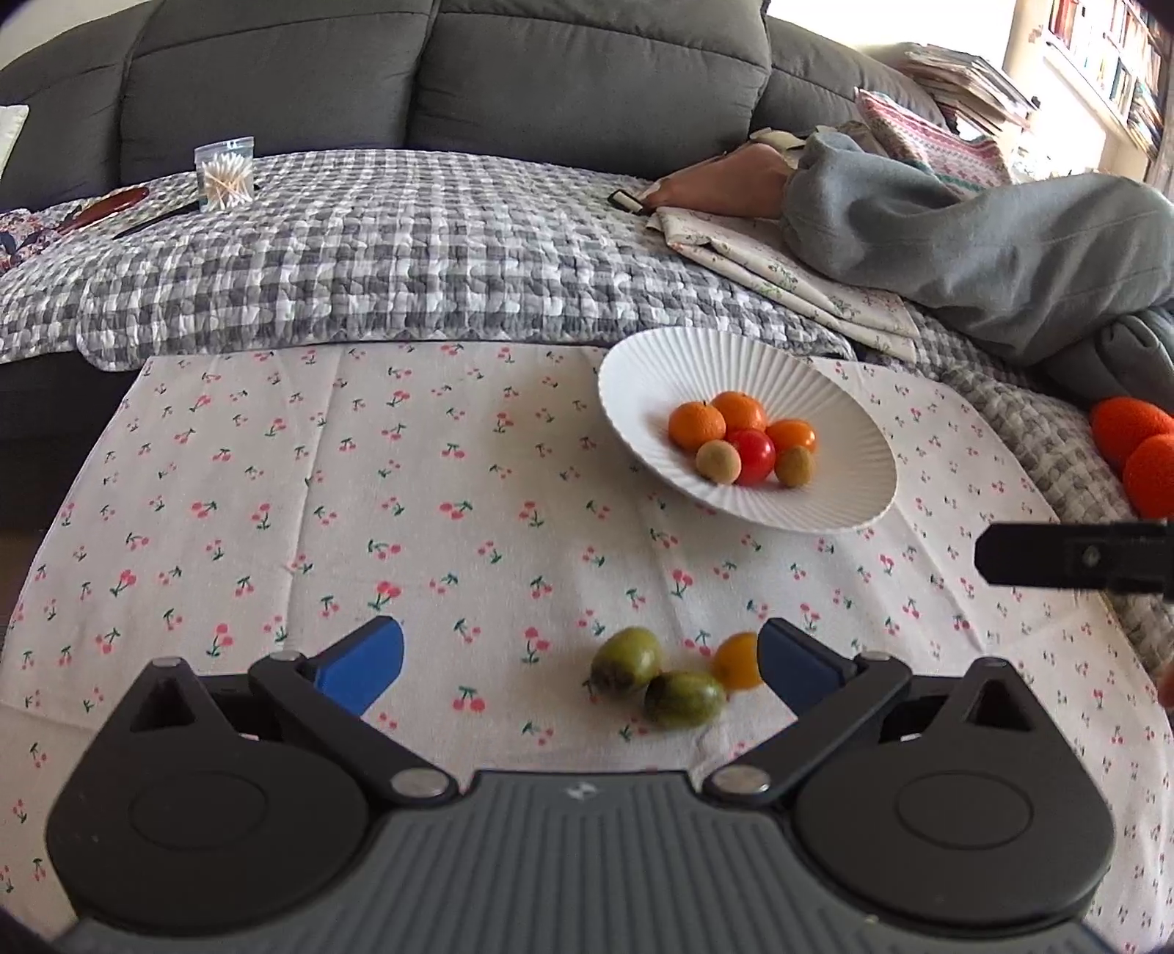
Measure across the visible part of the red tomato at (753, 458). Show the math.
Actual size ≈ 3.4 cm
Edge pixels: (747, 430), (759, 482)
Size in the image = √((759 − 747)² + (482 − 430)²) = 53 px
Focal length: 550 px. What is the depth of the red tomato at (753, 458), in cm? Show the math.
Distance from the camera = focal length × actual size / size in the image = 550 × 3.4 / 53 = 35.3 cm
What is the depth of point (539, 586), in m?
0.272
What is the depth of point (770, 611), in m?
0.282
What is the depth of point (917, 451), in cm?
42.1
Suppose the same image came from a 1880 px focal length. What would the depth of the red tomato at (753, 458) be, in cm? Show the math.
Distance from the camera = focal length × actual size / size in the image = 1880 × 3.4 / 53 = 120.6 cm
